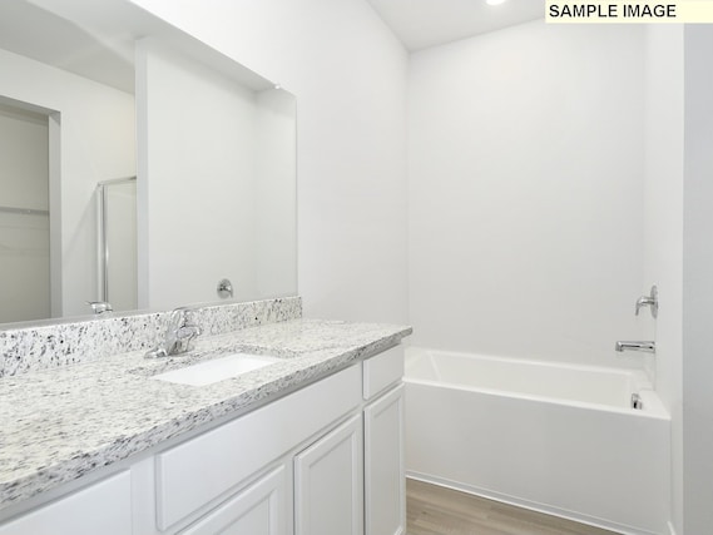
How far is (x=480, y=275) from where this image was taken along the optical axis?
9.77 feet

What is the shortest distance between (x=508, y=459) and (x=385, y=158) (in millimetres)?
1921

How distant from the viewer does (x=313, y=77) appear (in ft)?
6.78

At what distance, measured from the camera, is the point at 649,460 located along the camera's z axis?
6.05ft

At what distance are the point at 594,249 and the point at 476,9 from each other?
1663 mm

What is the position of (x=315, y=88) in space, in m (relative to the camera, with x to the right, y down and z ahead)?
(-0.21, -0.89, 2.08)

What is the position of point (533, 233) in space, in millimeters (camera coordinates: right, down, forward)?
(1164, -224, 2819)

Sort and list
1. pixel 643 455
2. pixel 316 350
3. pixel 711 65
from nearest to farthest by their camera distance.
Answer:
1. pixel 316 350
2. pixel 711 65
3. pixel 643 455

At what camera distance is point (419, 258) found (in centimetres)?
318

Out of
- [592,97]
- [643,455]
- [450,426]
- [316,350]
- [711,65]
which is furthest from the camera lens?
[592,97]

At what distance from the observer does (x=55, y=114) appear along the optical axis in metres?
1.04

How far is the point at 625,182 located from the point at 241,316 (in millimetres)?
2380

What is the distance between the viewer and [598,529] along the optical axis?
6.22 feet

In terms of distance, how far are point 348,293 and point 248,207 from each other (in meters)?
0.84

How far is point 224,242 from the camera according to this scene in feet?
5.31

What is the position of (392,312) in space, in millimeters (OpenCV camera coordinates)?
(249, 315, 2932)

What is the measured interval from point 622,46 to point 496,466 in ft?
8.21

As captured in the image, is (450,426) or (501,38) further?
(501,38)

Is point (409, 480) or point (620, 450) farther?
point (409, 480)

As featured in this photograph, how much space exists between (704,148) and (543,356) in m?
1.60

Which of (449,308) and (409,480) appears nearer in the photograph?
(409,480)

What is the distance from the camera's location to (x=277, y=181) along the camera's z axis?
6.10 feet

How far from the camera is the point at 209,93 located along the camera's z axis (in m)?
1.55
